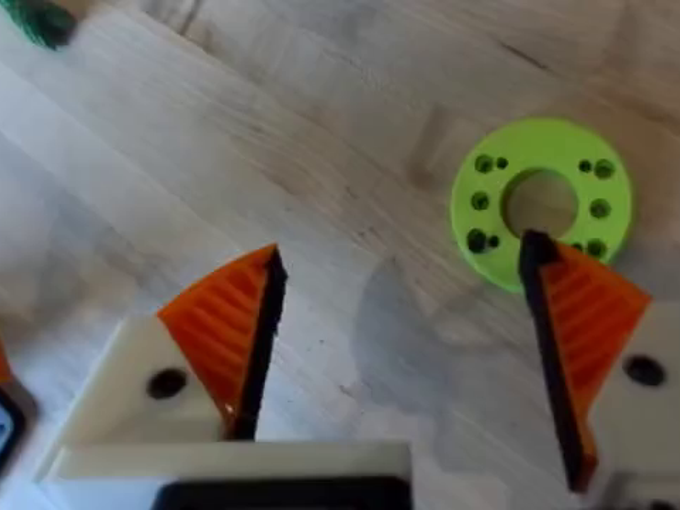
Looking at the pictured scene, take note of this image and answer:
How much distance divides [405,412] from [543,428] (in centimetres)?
7.4

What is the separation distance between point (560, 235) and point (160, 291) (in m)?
0.254

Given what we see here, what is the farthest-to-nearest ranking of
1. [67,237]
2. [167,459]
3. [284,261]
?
[67,237], [284,261], [167,459]

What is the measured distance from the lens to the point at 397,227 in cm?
30.3

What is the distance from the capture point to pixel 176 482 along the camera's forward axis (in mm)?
107

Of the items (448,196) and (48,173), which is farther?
(48,173)

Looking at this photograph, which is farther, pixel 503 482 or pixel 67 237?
pixel 67 237

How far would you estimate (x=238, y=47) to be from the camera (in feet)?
1.165

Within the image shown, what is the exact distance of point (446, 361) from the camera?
28.6cm

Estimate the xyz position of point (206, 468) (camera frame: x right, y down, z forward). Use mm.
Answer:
(-26, 43, 108)

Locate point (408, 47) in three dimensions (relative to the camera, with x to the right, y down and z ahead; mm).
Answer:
(42, -126, 310)

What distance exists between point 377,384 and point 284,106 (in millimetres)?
184

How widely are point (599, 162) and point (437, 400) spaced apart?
15.4 centimetres

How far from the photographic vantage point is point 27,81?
16.61 inches

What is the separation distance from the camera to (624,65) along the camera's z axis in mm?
264

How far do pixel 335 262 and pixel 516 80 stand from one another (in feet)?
0.489

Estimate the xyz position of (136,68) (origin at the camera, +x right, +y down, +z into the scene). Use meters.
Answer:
(-0.144, -0.133, 0.384)

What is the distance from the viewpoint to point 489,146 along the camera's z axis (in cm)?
26.9

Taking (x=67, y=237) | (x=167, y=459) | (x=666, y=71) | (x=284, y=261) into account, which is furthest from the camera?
(x=67, y=237)

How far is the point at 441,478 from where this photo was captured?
0.281 meters

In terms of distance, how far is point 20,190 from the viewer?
413mm

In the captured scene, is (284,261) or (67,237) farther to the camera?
(67,237)
